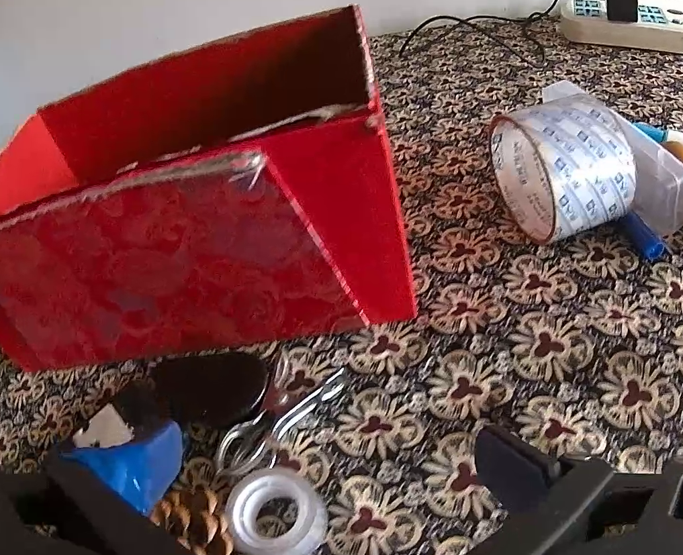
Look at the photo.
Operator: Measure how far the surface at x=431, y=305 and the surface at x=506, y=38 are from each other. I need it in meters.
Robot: The estimated distance from the surface at x=506, y=38 to the surface at x=431, y=305 is 0.427 m.
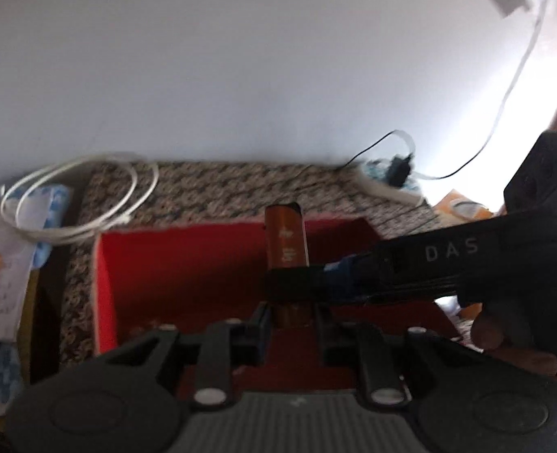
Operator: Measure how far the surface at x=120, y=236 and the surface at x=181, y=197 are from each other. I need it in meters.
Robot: The estimated distance from the surface at x=181, y=197 to the surface at x=120, y=236 is 0.268 m.
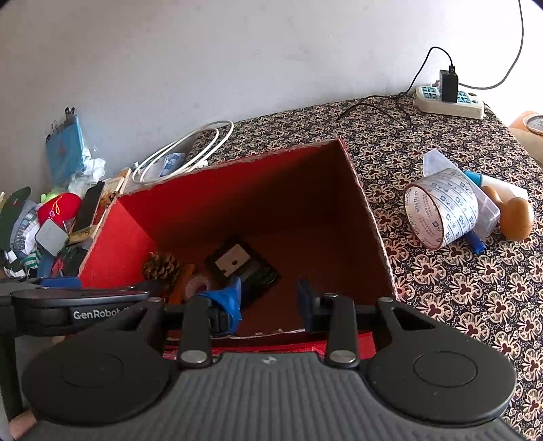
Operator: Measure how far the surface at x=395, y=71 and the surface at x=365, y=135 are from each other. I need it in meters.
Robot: The estimated distance from the surface at x=365, y=135 to the surface at x=395, y=71 is 0.245 m.
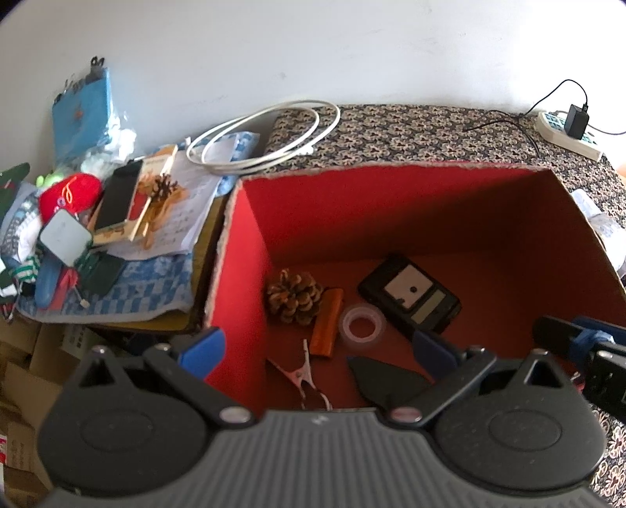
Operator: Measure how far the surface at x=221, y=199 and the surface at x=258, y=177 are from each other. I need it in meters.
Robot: The estimated distance from the surface at x=258, y=177 to the surface at x=221, y=199 is 0.228 m.
